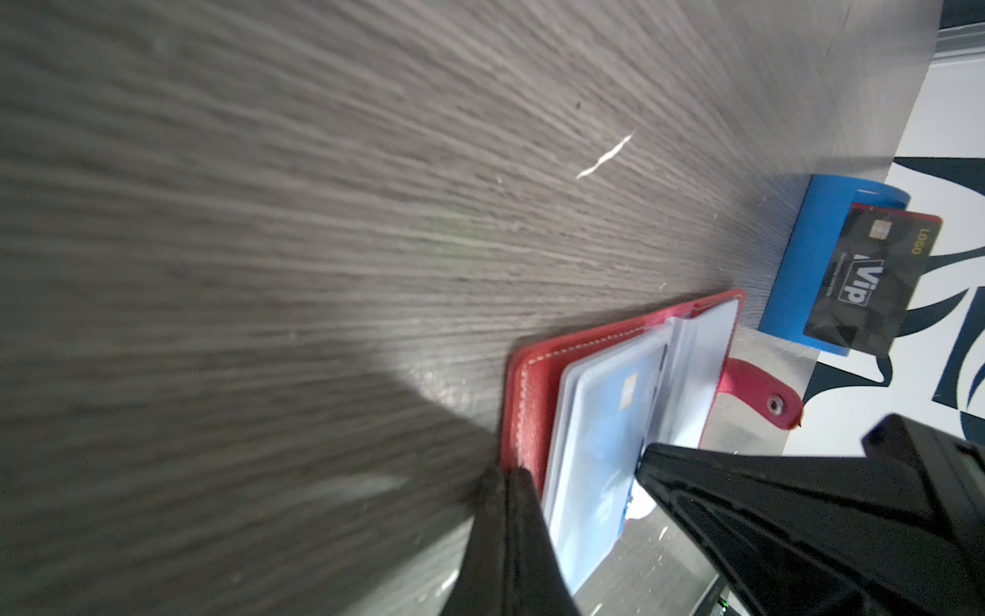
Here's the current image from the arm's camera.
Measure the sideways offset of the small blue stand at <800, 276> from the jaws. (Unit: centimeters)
20.0 cm right
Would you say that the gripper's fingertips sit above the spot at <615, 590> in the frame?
yes
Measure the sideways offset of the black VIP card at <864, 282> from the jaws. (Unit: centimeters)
23.4 cm right
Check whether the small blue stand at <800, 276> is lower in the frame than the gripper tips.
no
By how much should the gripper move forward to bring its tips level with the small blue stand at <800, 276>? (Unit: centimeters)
14.6 cm
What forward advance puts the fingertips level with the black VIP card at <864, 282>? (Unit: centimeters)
13.6 cm
